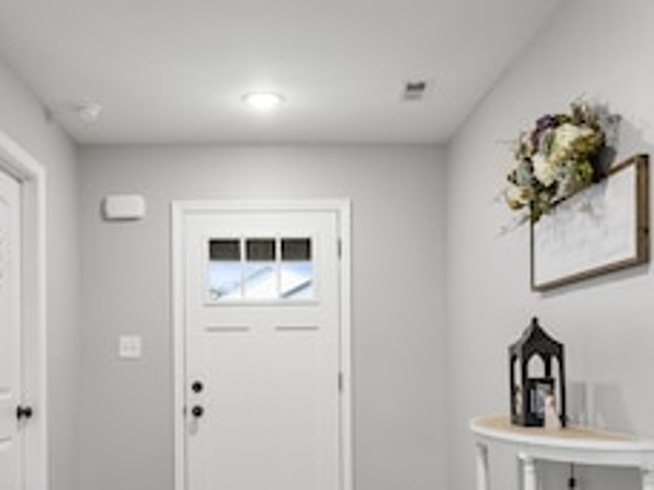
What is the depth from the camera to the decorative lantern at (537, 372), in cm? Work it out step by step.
Opposite edges: (533, 317), (538, 428)
Actual span across the line of sight ≈ 37.1 cm
Span in pixels = √((538 - 533)² + (428 - 317)²) = 111 px
Focal length ≈ 810 px
Depth = focal length × actual span / span in pixels = 810 × 37.1 / 111 = 270.7 cm
